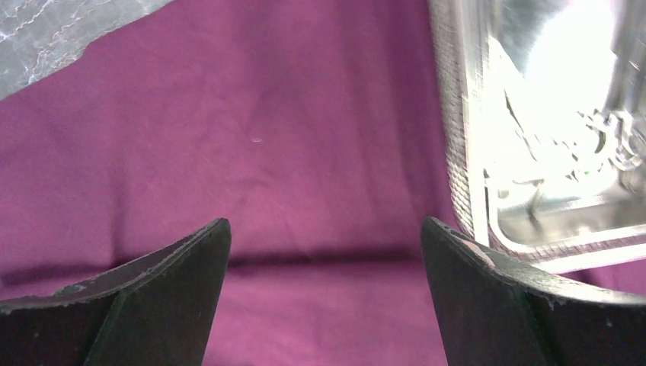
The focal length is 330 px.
The spot at pixel x=170, y=339 to the spot at pixel x=155, y=183, how far in meters? Answer in JSON. Answer: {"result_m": 0.200}
From the camera's point of view, is the spot at pixel x=148, y=272 or the spot at pixel x=155, y=183 farther away? Answer in JSON. Answer: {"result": "spot at pixel x=155, y=183"}
Tell me how far into the scene the spot at pixel x=407, y=65 sits, measured from the camera. In meters, please. Answer in JSON. Answer: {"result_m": 0.241}
What's nearer the camera in this picture, the spot at pixel x=473, y=219 or the spot at pixel x=465, y=261? Answer in JSON. Answer: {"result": "spot at pixel x=465, y=261"}
How far back from the lens is the spot at pixel x=170, y=339 in meters? Answer in JSON. Answer: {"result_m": 0.092}
How far does the spot at pixel x=162, y=117 lie from the point of view of this shot in meters? Answer in JSON. Answer: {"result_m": 0.250}
